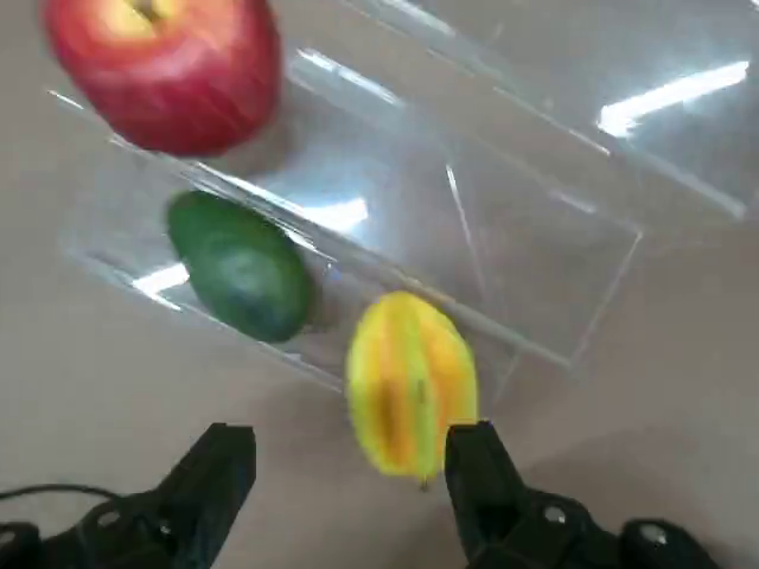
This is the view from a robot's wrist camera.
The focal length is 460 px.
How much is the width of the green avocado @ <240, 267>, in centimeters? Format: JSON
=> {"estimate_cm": 5.5}
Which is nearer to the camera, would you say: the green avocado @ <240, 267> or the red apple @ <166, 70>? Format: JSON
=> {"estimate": "red apple"}
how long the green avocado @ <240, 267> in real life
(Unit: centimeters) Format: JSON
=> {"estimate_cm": 9.4}
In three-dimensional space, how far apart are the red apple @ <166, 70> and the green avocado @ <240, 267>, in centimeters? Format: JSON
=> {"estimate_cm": 10.2}
